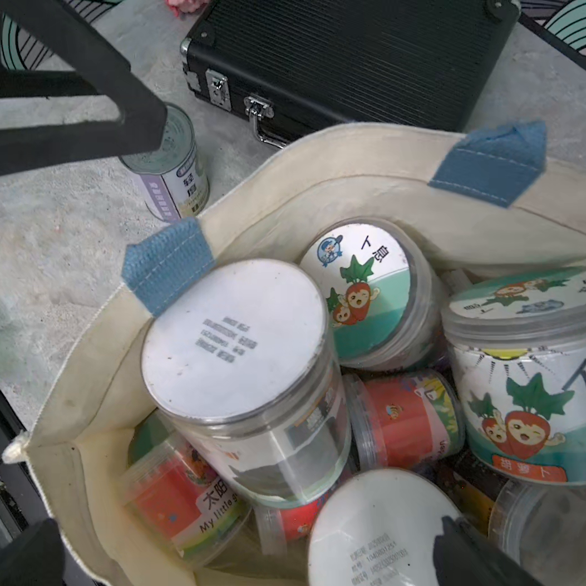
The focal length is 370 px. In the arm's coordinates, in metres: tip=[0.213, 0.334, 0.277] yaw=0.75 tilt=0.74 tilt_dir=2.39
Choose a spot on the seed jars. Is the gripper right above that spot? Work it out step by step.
Seed jars: pixel (548, 393)
Spot straight below the gripper: (263, 495)
Gap right in the picture ≈ 0.137 m
Gap up in the picture ≈ 0.047 m
Picture right, in the arm's axes = (cos(yaw), sin(yaw)) = (cos(0.75), sin(0.75)) = (0.732, 0.682)
Picture up, in the arm's axes = (-sin(yaw), cos(yaw)) = (-0.682, 0.732)
Move = gap right * picture right + gap up * picture up = 0.137 * (0.732, 0.682) + 0.047 * (-0.682, 0.732) = (0.068, 0.128) m
Target = tip + move = (0.213, 0.334) + (0.068, 0.128) = (0.281, 0.462) m
Distance to move = sqrt(0.068^2 + 0.128^2) = 0.145 m
Lined up (within 0.02 m)? 0.145 >= 0.02, so no
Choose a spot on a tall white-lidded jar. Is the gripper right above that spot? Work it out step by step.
Tall white-lidded jar: pixel (234, 341)
Spot straight below the gripper: (263, 495)
Gap right in the picture ≈ -0.011 m
Gap up in the picture ≈ 0.062 m
Picture right, in the arm's axes = (cos(yaw), sin(yaw)) = (cos(0.75), sin(0.75)) = (0.732, 0.682)
Picture up, in the arm's axes = (-sin(yaw), cos(yaw)) = (-0.682, 0.732)
Move = gap right * picture right + gap up * picture up = -0.011 * (0.732, 0.682) + 0.062 * (-0.682, 0.732) = (-0.050, 0.038) m
Target = tip + move = (0.213, 0.334) + (-0.050, 0.038) = (0.163, 0.372) m
Distance to move = sqrt((-0.050)^2 + 0.038^2) = 0.063 m
Lined up (within 0.02 m)? 0.063 >= 0.02, so no
